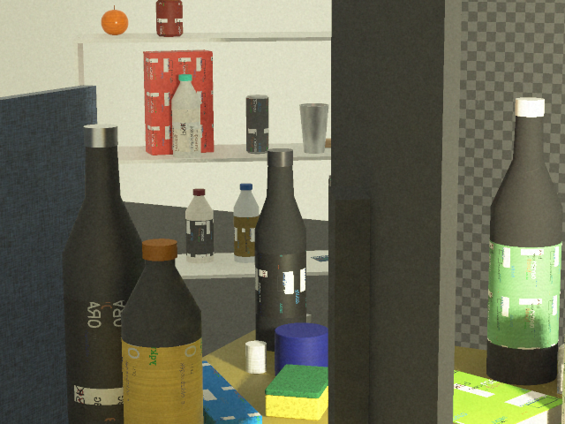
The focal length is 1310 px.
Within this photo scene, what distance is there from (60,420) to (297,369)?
18.89 inches

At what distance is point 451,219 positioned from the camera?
63.9cm

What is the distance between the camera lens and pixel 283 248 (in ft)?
4.89

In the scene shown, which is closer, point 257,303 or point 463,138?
point 257,303

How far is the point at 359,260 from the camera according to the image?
931mm

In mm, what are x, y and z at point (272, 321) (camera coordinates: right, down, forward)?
(-12, 126, 1509)

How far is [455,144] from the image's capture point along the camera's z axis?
63.2 cm

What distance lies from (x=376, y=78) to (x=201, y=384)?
1.236ft

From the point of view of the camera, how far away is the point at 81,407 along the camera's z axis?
1.18 m

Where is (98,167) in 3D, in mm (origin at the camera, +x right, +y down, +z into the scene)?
(-162, -39, 1156)

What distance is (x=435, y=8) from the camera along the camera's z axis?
0.65 m

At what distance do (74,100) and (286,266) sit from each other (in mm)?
385

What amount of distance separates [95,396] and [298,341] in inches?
11.39

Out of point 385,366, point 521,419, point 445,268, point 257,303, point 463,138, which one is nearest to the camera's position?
point 445,268

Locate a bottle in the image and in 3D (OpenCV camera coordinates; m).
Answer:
(161, 344), at (-0.102, 0.112, 1.108)

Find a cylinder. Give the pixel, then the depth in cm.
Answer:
(301, 345), 139.4 cm

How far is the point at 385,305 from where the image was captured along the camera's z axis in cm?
86.0

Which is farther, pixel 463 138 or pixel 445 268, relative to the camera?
pixel 463 138

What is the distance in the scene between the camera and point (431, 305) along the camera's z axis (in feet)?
2.21
